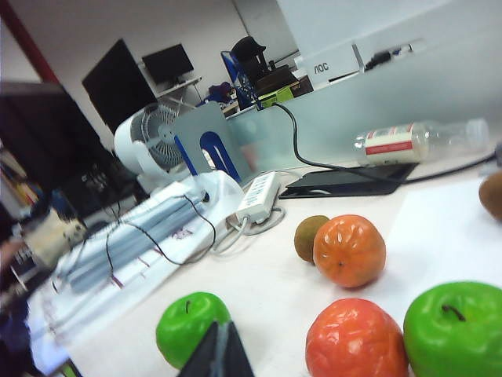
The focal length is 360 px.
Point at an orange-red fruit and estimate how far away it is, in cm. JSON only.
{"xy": [357, 341], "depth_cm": 24.7}
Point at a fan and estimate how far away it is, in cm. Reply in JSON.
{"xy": [153, 141], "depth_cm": 103.8}
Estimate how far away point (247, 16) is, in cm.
500.3
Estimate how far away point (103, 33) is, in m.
3.962
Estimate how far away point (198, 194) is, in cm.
85.4
